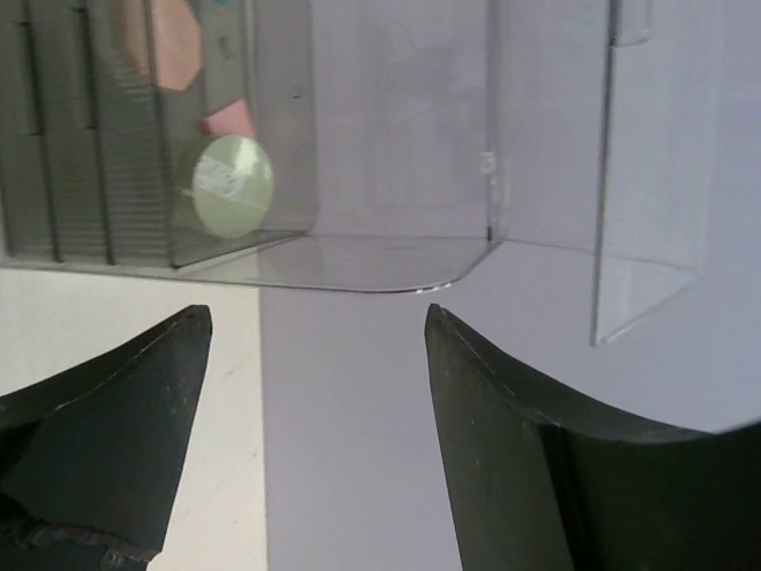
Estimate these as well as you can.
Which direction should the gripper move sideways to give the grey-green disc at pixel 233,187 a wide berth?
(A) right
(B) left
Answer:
(A)
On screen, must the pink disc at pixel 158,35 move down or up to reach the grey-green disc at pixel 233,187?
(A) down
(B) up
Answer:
(A)
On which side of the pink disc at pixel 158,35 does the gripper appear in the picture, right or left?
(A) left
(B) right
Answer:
(B)
